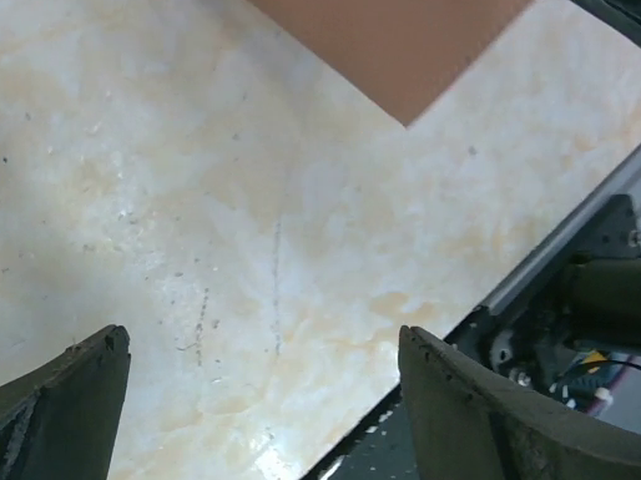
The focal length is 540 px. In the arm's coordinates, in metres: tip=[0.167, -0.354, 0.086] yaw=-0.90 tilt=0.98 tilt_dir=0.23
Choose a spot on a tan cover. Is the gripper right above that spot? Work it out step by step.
Tan cover: at (398, 26)
Where the gripper would land: (161, 316)
Gap right in the picture ~ 0.041 m
Gap up in the picture ~ 0.092 m
Picture right, in the arm's axes = (cos(yaw), sin(yaw)) = (cos(-0.90), sin(-0.90)) = (0.622, -0.783)
Picture up, in the arm's axes = (-sin(yaw), cos(yaw)) = (0.783, 0.622)
Move = gap right * picture right + gap up * picture up = 0.041 * (0.622, -0.783) + 0.092 * (0.783, 0.622) = (0.098, 0.025) m
Goal = tip + move = (0.167, -0.354) + (0.098, 0.025) = (0.265, -0.329) m
Length of the move = sqrt(0.098**2 + 0.025**2) = 0.101 m
Lined up (within 0.02 m)? 0.101 >= 0.02, so no
